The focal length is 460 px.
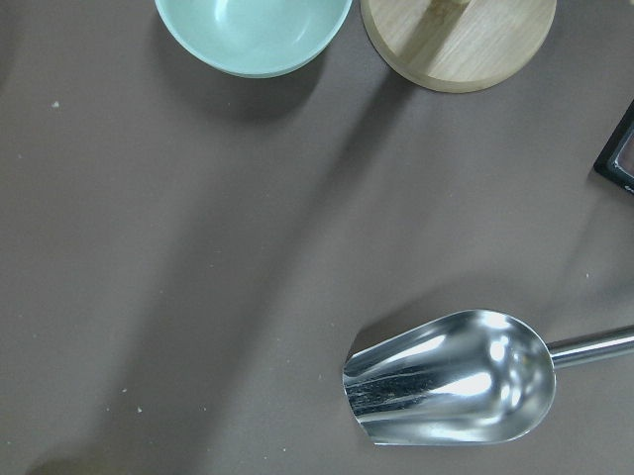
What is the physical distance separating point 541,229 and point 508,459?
0.185m

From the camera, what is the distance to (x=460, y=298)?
1.185 feet

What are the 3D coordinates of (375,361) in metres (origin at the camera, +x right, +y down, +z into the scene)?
(0.044, 0.095, 0.347)

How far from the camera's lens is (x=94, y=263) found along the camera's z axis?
14.09 inches

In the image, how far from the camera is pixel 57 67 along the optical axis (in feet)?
1.166

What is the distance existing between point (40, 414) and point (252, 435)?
0.168m

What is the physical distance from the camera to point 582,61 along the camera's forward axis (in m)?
0.358

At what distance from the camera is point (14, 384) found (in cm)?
35.9

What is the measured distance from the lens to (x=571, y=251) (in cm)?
36.0

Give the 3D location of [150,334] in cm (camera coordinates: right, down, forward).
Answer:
(-13.2, 7.8, 35.9)

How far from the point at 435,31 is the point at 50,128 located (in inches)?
12.07

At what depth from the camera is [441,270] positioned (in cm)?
36.0

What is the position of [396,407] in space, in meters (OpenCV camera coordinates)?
(0.059, 0.130, 0.346)

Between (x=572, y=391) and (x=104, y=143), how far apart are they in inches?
16.32

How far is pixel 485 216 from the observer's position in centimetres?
35.9

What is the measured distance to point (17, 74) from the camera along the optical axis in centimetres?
35.5

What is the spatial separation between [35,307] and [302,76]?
0.276 metres

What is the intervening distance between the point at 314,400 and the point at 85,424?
18.1 cm
